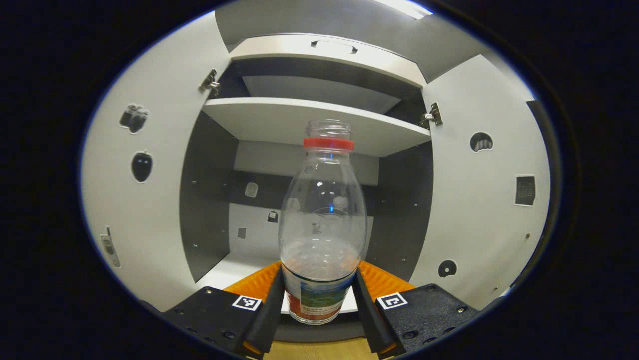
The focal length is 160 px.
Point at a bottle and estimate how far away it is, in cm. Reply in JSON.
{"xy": [322, 219], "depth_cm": 8.9}
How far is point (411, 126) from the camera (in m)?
0.270
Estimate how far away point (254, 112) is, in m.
0.287
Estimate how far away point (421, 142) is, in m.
0.311
